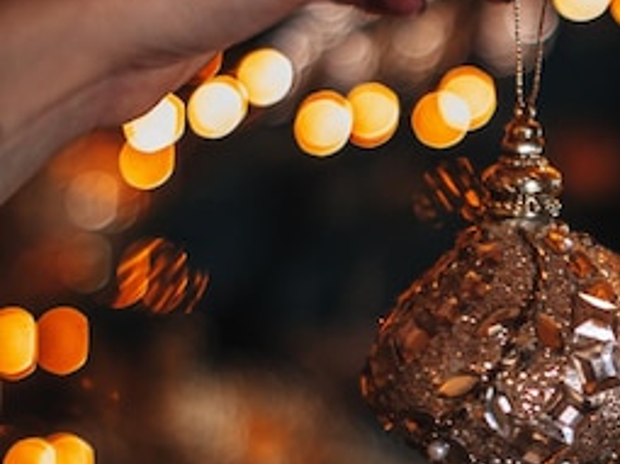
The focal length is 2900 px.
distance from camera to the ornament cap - 64.1 centimetres
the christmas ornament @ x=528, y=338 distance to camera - 62.2 centimetres
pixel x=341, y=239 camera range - 94.2 centimetres
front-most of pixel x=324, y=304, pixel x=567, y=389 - Pixel x=567, y=389
